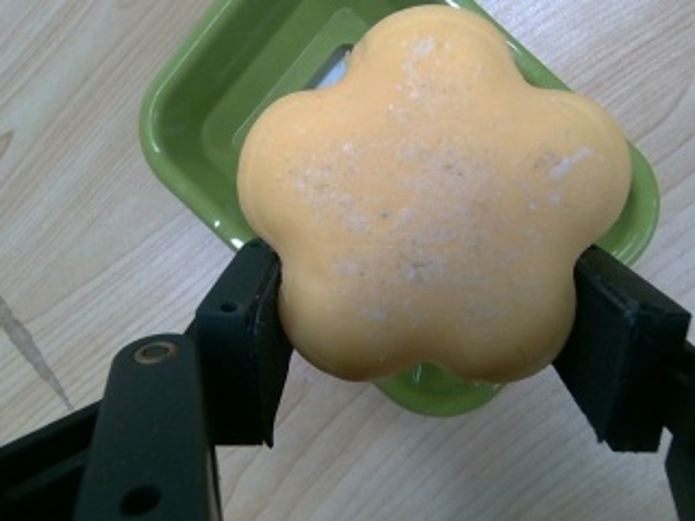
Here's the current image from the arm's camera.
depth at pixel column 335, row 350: 3.0in.
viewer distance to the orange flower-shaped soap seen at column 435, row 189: 2.7in.
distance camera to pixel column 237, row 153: 5.9in.
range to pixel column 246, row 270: 3.3in.
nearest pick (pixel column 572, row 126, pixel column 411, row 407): Pixel column 572, row 126.
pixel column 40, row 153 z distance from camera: 7.1in.
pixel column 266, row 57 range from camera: 5.5in.
